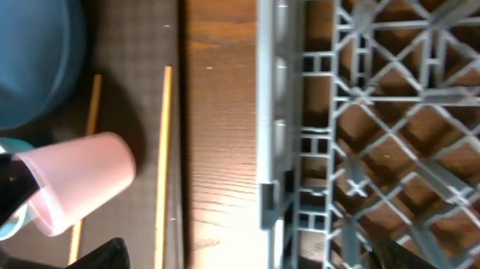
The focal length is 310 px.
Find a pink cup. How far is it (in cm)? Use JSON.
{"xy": [82, 169], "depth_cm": 26.3}
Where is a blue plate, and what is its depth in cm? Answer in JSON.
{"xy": [11, 25], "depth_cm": 34.7}
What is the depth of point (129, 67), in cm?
31.6
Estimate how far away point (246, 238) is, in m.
0.31
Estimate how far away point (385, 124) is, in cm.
24.3
